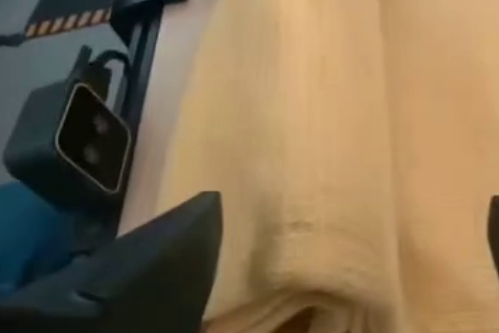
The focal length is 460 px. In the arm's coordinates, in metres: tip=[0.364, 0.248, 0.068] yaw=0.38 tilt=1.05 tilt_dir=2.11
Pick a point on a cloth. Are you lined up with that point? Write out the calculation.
Cloth: at (425, 80)
Where the gripper would land if lowered straight down: (391, 282)
Gap right in the image ≈ 0.025 m
Gap up in the image ≈ 0.112 m
Image right, in the arm's axes = (cos(yaw), sin(yaw)) = (cos(0.38), sin(0.38)) = (0.929, 0.371)
Image up, in the arm's axes = (-sin(yaw), cos(yaw)) = (-0.371, 0.929)
Move = gap right * image right + gap up * image up = 0.025 * (0.929, 0.371) + 0.112 * (-0.371, 0.929) = (-0.018, 0.113) m
New position = tip + move = (0.364, 0.248) + (-0.018, 0.113) = (0.346, 0.361) m
Length of the move = sqrt((-0.018)^2 + 0.113^2) = 0.114 m
Lined up (within 0.02 m)? 0.114 >= 0.02, so no
